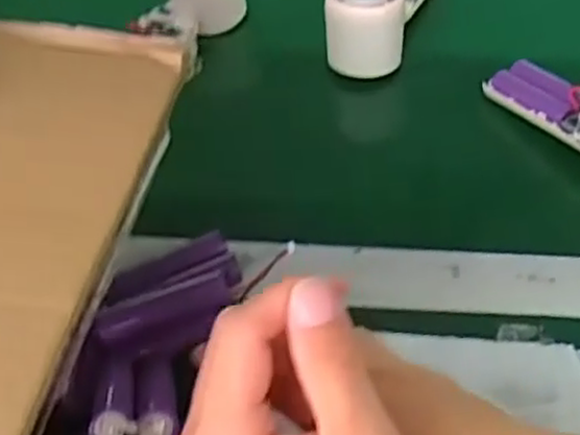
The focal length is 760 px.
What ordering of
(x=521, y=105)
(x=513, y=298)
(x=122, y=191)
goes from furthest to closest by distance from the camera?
1. (x=521, y=105)
2. (x=513, y=298)
3. (x=122, y=191)

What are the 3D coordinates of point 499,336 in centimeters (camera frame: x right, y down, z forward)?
(11.1, 6.4, 39.7)

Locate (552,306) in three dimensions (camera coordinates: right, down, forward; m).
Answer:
(0.145, 0.049, 0.409)

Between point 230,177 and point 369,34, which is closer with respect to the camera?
point 369,34

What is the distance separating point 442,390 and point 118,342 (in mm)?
173

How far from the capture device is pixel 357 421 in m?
0.229

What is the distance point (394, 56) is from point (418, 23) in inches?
2.64

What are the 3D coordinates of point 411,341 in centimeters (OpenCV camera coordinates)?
(6.3, 6.4, 38.9)

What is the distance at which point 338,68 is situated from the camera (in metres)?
0.552

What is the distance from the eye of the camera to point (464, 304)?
1.372 ft

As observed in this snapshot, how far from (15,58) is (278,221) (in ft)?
1.049

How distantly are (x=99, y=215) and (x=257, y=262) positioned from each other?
0.593 ft

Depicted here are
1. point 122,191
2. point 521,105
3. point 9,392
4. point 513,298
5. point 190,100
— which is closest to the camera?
point 9,392

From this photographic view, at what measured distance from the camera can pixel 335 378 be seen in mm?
232

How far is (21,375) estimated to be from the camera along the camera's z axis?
232 millimetres

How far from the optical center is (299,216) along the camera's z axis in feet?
2.058

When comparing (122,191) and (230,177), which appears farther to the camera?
(230,177)

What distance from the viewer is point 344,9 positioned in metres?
0.532

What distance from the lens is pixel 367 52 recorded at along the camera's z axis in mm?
542

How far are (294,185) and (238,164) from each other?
49 millimetres

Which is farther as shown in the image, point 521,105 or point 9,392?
point 521,105

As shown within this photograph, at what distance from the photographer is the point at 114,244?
0.266 m
